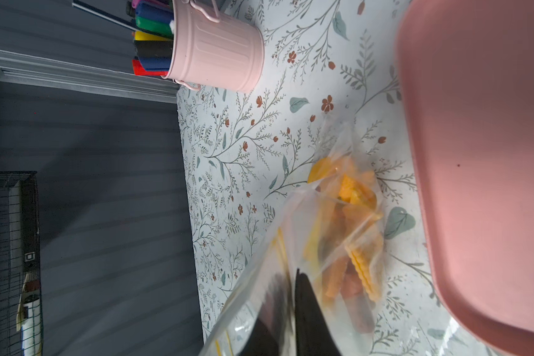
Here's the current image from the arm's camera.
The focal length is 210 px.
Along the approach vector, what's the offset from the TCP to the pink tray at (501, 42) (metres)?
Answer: 0.081
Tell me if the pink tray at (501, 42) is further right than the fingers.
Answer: Yes.
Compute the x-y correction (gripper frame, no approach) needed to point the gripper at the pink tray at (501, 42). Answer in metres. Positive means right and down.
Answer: (0.123, -0.092)
